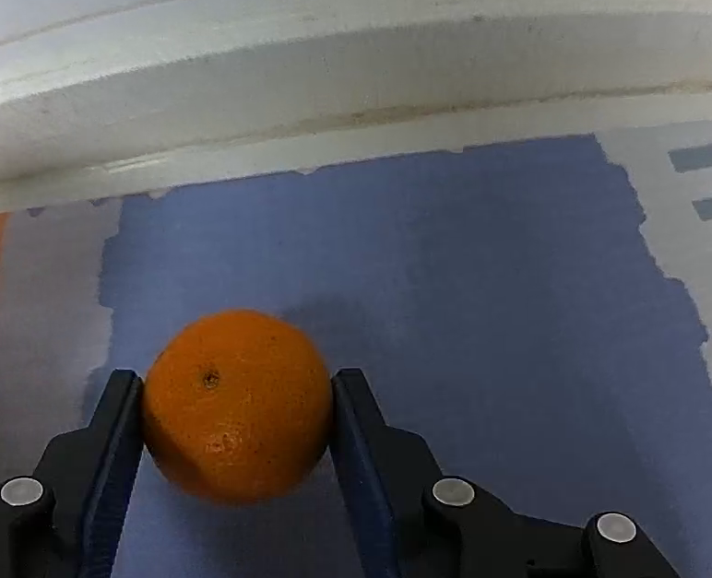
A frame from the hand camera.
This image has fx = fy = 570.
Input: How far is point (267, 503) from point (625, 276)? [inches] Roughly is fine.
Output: About 5 inches.
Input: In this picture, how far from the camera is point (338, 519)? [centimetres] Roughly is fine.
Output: I'd estimate 14 centimetres.
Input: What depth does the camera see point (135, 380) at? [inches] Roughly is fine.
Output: Depth: 4 inches.
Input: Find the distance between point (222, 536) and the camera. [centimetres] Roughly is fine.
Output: Looks like 13 centimetres.
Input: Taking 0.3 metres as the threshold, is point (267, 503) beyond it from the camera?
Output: no
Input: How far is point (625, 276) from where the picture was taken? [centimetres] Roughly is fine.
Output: The depth is 18 centimetres.
